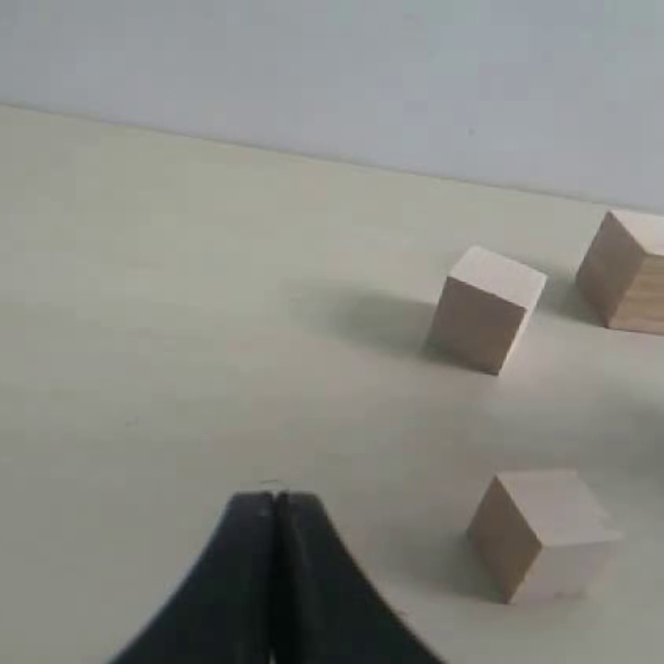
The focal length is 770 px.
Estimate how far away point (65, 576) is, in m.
0.302
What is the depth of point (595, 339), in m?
0.511
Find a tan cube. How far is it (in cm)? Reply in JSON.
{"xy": [652, 271], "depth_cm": 49.9}
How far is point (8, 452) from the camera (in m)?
0.347
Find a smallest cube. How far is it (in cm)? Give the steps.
Pixel: (545, 538)
Endpoints: (498, 474), (580, 593)
Size in pixels = √((580 − 498)² + (593 − 474)²) = 145 px
Physical size ≈ 6.1 cm
Depth = focal length × physical size / size in pixels = 770 × 6.1 / 145 = 32.4 cm
